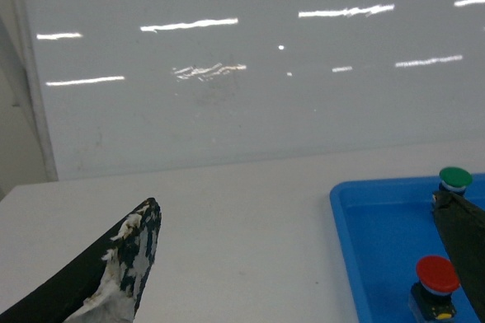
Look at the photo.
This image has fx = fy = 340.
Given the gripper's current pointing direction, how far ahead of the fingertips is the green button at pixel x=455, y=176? About 260 mm
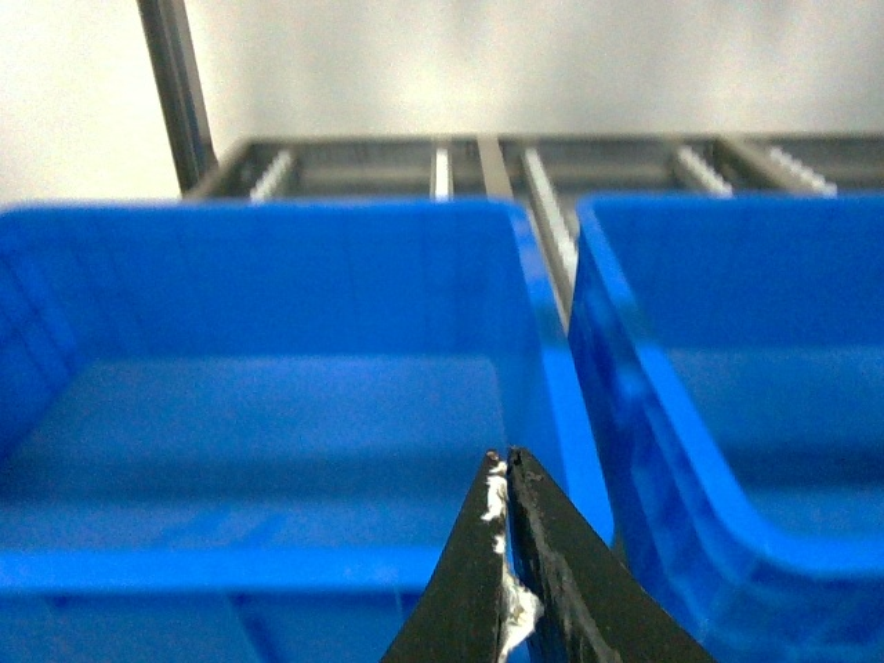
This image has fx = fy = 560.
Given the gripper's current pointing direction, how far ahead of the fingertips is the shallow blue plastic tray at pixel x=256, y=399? About 323 mm
